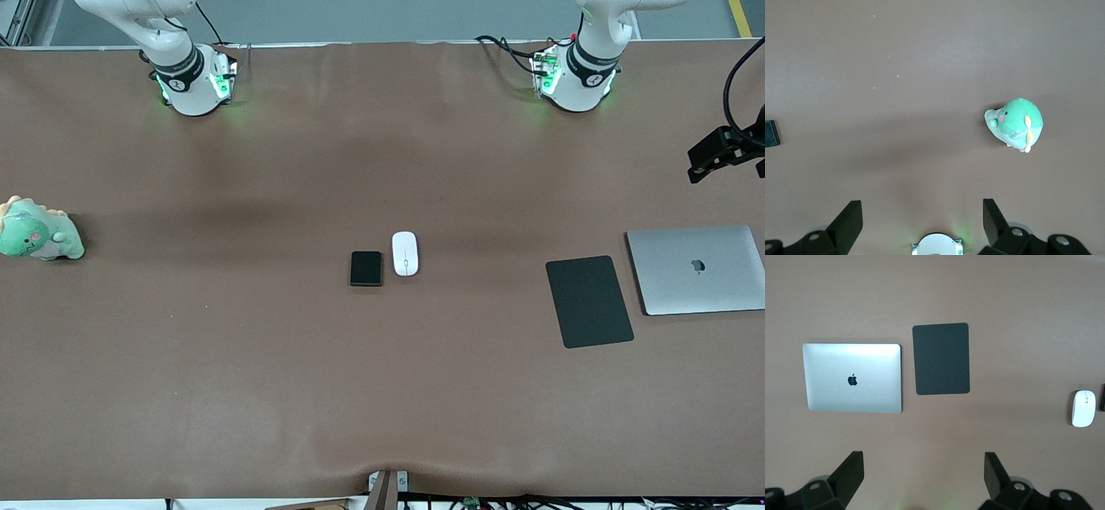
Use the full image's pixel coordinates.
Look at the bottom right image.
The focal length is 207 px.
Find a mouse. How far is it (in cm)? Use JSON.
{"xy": [1083, 408], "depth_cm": 59.4}
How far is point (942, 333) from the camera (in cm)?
60.1
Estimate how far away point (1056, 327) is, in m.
0.584
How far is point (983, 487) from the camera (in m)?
0.676
